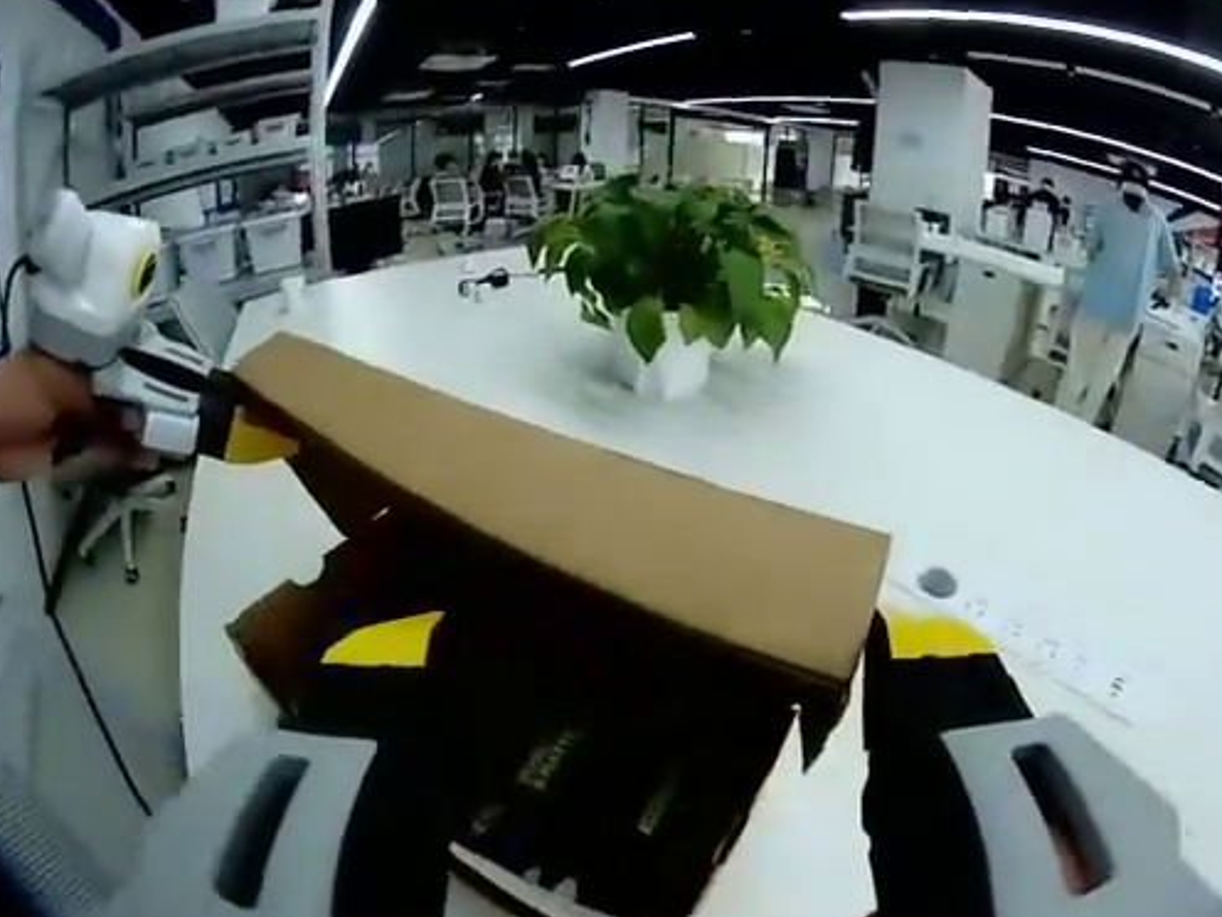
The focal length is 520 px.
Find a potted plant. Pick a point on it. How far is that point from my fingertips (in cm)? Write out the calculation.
Where the fingertips would meet: at (698, 605), depth ≈ 12.8 cm
Potted plant: at (688, 267), depth ≈ 58.9 cm
Ahead = object depth - fingertip depth = 58.9 - 12.8 = 46.1 cm
Right of the fingertips ≈ 2.7 cm
Down from the fingertips ≈ -20.1 cm
Straight-line distance = sqrt(ahead^2 + right^2 + down^2) = sqrt(46.1^2 + 2.7^2 + (-20.1)^2) = 50.4 cm
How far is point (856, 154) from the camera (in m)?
5.232
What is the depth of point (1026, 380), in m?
2.621
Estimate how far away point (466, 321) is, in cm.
100.6
